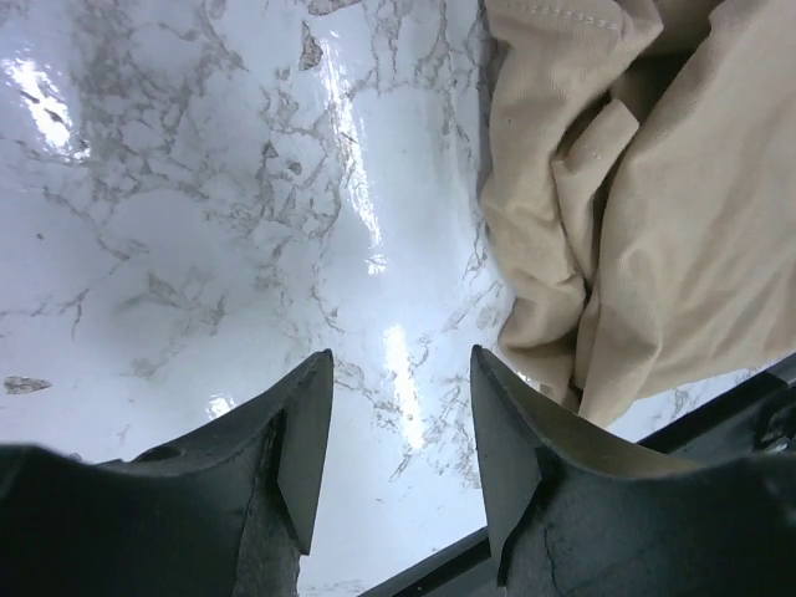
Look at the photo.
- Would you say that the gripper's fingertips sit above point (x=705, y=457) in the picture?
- yes
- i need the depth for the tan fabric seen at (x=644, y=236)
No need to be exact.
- 19 cm
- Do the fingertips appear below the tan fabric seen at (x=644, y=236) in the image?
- yes
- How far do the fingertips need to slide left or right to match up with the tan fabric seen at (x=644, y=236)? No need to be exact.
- right by 10 cm
